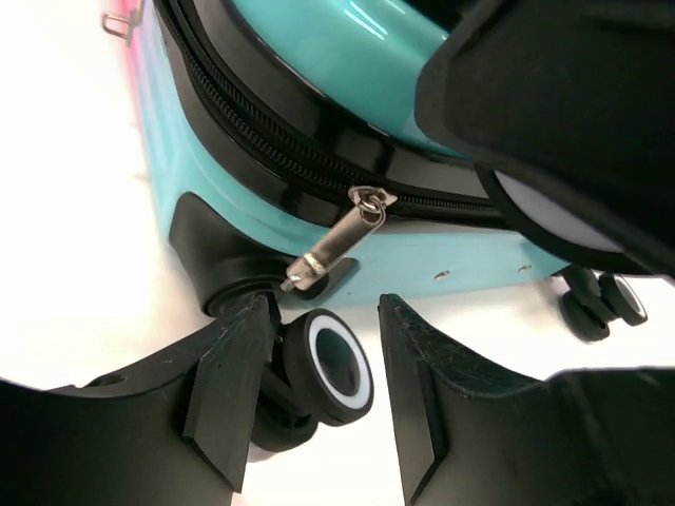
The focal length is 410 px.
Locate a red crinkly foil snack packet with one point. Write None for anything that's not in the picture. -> None
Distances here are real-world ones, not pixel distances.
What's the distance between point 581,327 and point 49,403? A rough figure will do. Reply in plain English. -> Somewhere around 44 cm.
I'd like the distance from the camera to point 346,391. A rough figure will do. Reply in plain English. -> Close to 17 cm.
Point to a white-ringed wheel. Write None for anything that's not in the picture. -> 338,363
